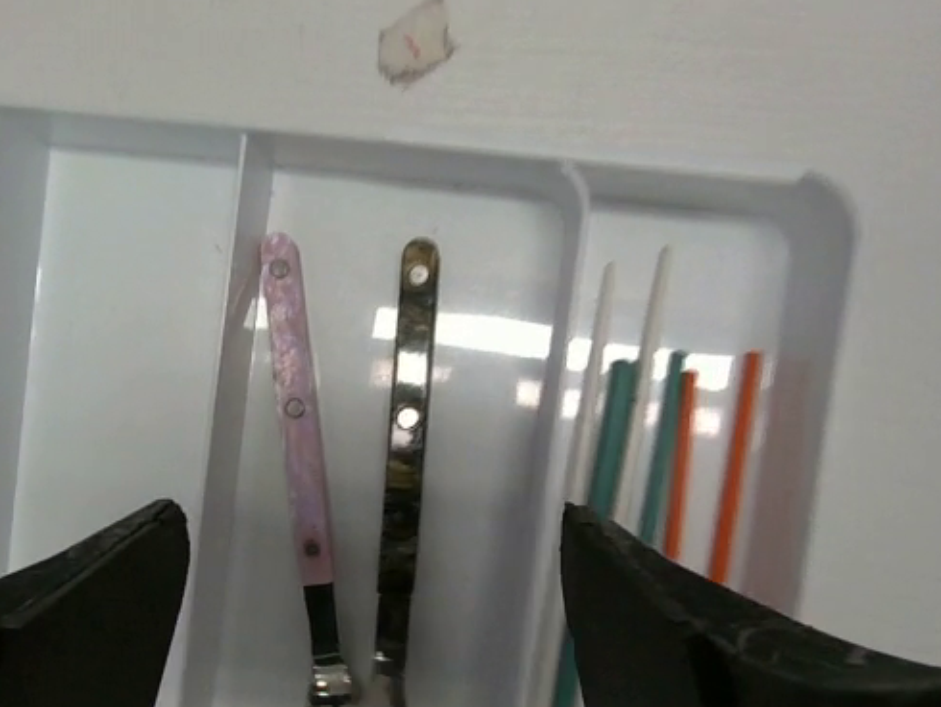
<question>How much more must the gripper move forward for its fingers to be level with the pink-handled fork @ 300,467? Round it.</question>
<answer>7 cm</answer>
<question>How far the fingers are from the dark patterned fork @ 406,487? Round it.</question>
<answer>10 cm</answer>
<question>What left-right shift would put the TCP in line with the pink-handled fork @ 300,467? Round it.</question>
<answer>Left: 3 cm</answer>
